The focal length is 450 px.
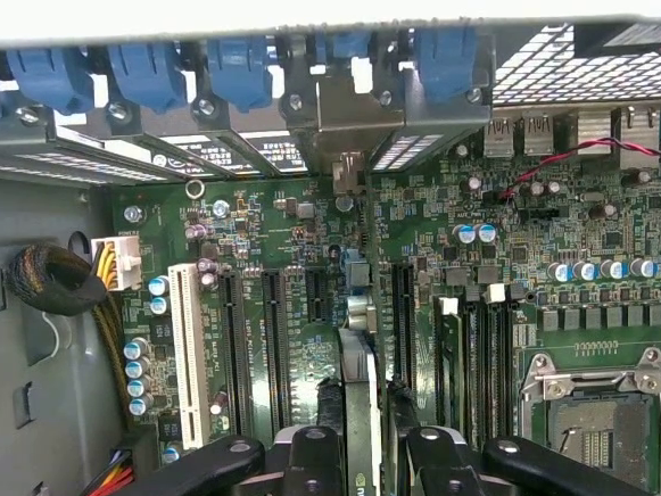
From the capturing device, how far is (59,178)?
0.170m

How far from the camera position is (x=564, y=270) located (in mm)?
206

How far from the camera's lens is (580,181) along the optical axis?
21.1 cm

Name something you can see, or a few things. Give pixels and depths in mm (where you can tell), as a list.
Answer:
- green motherboard [454,230]: 212 mm
- thin flat black gpu card [361,436]
- empty silver processor socket [596,419]: 216 mm

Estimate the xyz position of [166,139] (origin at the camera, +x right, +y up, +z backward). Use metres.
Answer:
(-0.042, 0.028, -0.115)

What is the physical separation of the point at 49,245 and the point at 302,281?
0.104 meters

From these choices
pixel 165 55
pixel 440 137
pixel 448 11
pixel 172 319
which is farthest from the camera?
pixel 172 319

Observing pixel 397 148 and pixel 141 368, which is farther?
pixel 141 368

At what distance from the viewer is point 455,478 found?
85 mm

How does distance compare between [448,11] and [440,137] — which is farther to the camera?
[440,137]

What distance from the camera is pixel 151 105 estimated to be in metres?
0.095

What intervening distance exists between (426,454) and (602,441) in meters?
0.175

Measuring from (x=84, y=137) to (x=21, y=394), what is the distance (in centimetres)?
10.3

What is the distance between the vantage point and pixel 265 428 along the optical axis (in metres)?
0.218

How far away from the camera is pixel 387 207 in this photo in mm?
213

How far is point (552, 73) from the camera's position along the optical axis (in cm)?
13.7

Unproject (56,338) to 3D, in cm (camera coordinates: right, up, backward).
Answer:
(-10.2, -3.4, -16.7)

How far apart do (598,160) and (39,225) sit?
232 millimetres
